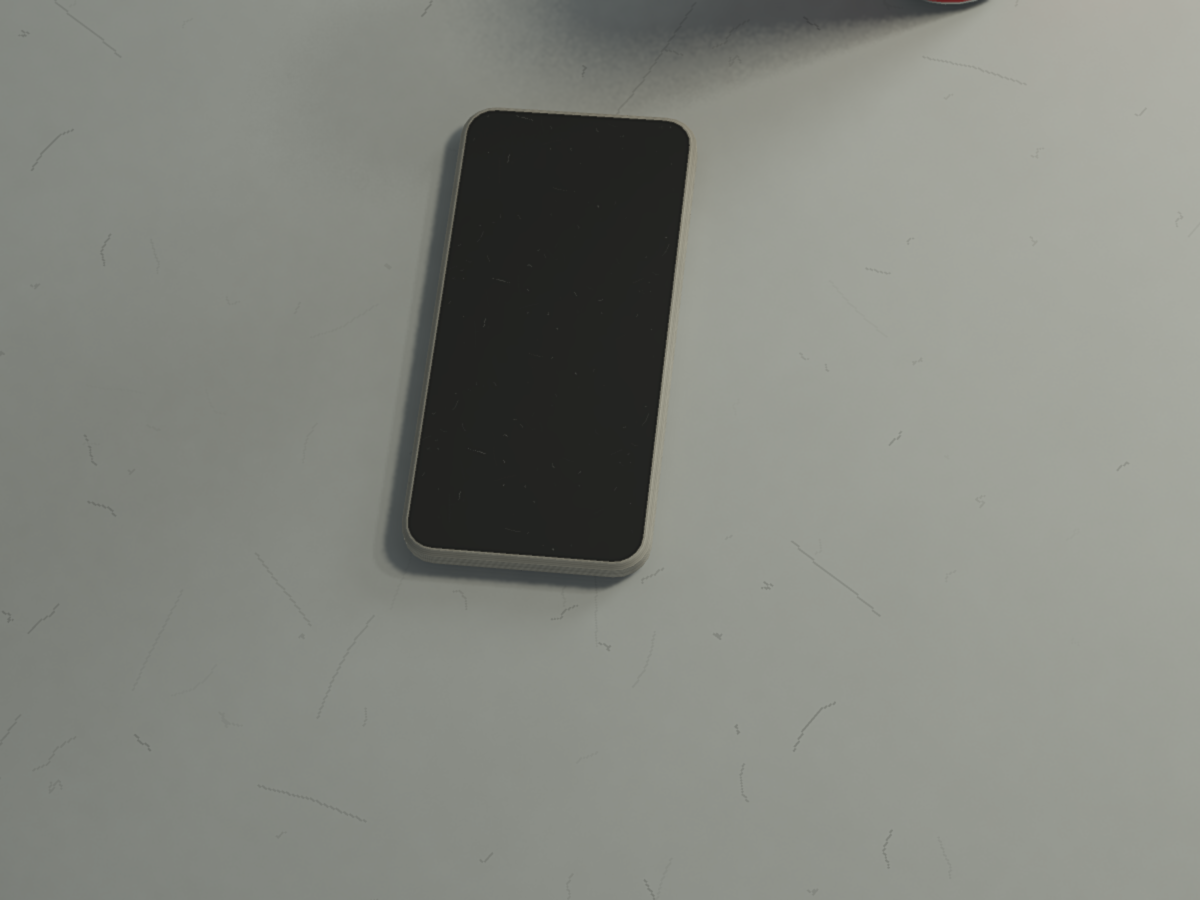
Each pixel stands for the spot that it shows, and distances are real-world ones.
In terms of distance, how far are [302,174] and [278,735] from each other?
18.0 cm

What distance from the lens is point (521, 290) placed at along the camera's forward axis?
93.0cm

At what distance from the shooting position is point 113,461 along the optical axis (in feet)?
3.04

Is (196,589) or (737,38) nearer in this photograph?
(196,589)

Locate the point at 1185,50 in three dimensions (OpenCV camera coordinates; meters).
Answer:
(0.177, -0.121, 0.957)

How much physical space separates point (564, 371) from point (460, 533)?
0.191ft

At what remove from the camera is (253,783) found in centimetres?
88.0

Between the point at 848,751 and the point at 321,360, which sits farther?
the point at 321,360

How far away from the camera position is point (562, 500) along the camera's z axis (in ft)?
2.96

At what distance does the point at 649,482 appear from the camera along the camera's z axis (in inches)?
35.47

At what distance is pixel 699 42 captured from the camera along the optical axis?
97.1 centimetres

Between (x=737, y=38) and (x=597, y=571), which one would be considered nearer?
(x=597, y=571)

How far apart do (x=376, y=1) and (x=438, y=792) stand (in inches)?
10.25

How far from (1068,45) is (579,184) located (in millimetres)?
155

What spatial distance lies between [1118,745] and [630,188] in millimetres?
220

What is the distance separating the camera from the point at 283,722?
0.89m

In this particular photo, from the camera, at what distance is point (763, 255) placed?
3.078ft

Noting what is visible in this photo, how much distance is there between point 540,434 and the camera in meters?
0.91

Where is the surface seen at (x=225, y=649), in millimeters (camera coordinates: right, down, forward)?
(-106, 57, 898)

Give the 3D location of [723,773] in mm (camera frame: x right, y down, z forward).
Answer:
(34, 89, 871)

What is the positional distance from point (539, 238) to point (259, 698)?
6.31 inches
